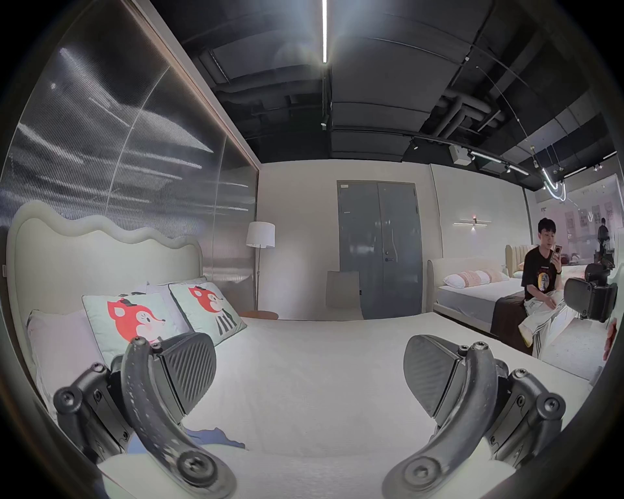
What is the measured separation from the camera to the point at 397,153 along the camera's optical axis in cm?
272.6

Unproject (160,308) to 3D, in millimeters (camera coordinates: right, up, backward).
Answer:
(-645, -254, -585)

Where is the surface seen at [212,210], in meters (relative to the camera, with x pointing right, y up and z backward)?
(-1.048, 0.407, -1.735)

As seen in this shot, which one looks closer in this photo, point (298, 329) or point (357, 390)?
point (357, 390)

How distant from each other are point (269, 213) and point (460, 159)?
157.50 inches

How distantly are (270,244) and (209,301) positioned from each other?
1.373 metres

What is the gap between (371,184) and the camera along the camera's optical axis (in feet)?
9.664

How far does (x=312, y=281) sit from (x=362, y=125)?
245.3 cm

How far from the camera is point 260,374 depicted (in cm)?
59.5

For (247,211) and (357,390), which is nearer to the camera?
(357,390)

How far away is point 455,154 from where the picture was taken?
8.982ft

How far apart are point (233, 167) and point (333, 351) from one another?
2.395 metres

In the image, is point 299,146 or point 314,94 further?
point 299,146

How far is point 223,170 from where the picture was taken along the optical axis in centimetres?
193.1

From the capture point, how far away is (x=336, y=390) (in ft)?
1.642

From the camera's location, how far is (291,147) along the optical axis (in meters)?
3.115

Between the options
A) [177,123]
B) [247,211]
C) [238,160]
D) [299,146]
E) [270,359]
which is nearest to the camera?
[270,359]

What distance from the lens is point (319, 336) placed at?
100.2cm

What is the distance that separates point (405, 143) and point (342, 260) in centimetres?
218.2

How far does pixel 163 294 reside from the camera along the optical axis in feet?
2.566

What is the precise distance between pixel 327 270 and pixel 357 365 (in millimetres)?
2245

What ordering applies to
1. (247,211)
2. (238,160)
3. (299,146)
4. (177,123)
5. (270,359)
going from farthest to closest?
(299,146), (247,211), (238,160), (177,123), (270,359)

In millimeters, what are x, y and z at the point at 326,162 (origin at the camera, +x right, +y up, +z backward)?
(244, 1520, -3028)
